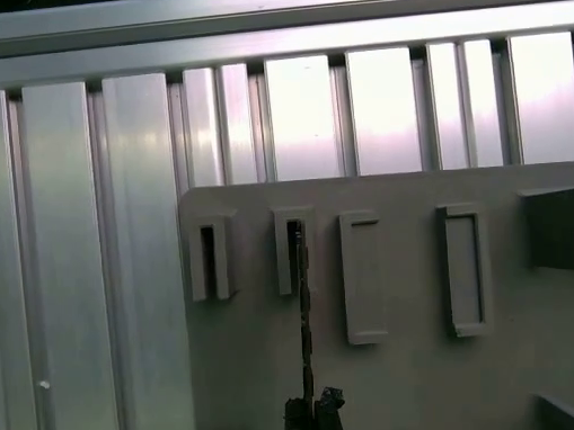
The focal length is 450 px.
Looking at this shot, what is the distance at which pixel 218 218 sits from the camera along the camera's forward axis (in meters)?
0.189

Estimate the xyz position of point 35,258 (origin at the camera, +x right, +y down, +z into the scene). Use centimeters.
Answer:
(-12.1, 2.1, 21.2)

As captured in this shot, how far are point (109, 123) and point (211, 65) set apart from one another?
5.6 cm

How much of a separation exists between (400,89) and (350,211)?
6.5 cm

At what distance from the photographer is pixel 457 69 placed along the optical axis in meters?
0.220

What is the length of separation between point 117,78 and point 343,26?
4.40 inches

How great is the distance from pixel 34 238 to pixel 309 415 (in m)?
0.156

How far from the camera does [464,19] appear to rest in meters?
0.220

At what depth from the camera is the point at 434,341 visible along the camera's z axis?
20.6 cm

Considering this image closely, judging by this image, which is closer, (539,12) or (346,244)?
(346,244)

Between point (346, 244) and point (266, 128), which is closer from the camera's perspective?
point (346, 244)

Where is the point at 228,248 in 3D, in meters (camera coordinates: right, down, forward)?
(-0.026, 0.015, 0.198)

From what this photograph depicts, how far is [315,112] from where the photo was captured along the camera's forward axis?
0.217 m

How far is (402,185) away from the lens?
0.683 ft

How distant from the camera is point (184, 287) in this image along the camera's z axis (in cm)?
21.0

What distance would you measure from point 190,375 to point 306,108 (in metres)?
0.139

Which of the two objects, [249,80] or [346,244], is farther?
[249,80]

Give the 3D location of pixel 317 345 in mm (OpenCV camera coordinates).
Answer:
(14, 61, 206)

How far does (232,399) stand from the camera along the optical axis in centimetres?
20.6

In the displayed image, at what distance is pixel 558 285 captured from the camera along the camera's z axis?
208mm

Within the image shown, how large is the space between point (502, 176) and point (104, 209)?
18.9 centimetres
